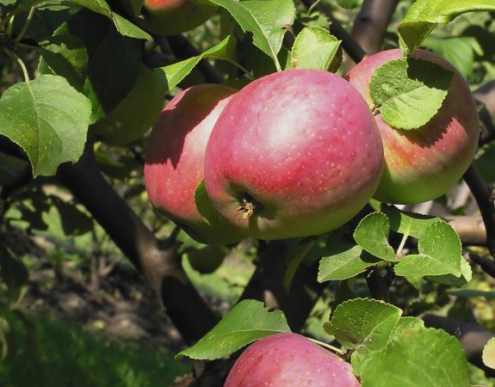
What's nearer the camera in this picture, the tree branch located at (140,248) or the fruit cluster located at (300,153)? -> fruit cluster
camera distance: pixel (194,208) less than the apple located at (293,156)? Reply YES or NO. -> NO
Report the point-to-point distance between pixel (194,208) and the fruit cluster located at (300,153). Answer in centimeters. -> 8.7
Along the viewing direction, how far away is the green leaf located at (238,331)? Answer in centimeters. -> 49.2
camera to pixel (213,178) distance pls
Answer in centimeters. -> 47.3
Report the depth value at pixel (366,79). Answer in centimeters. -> 49.3
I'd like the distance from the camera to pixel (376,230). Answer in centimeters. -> 47.2
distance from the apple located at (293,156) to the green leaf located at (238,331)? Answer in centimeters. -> 9.2
